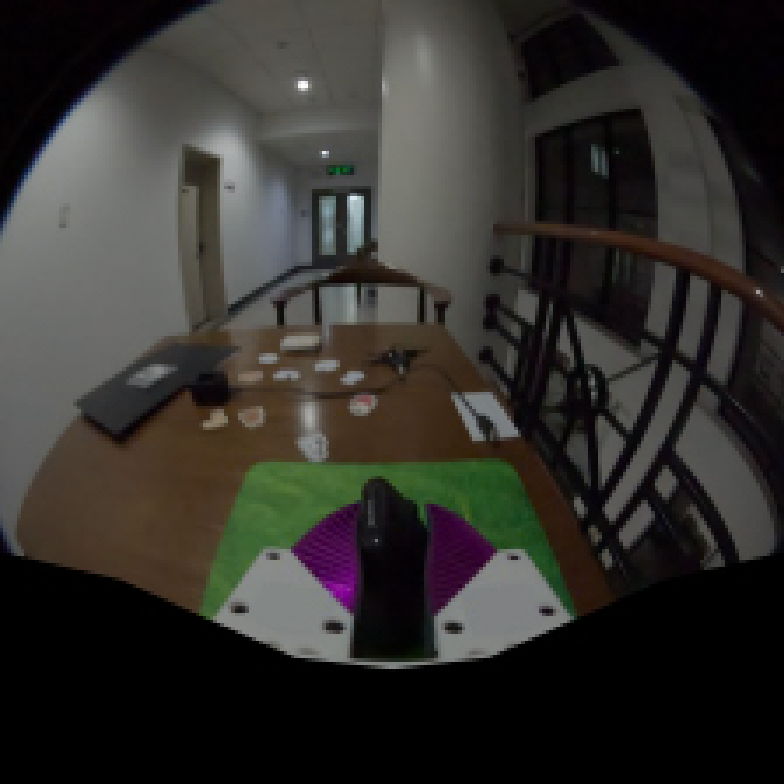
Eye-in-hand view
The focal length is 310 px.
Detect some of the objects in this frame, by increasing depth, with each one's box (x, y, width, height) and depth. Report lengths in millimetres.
green mat: [200, 462, 374, 158]; 236 mm
white sticker: [298, 434, 31, 28]; 302 mm
black cable: [410, 364, 90, 80]; 328 mm
small black box: [189, 371, 42, 35]; 356 mm
white paper sheet: [452, 392, 70, 49]; 386 mm
white sticker: [126, 364, 52, 24]; 422 mm
wooden chair: [273, 242, 179, 84]; 1197 mm

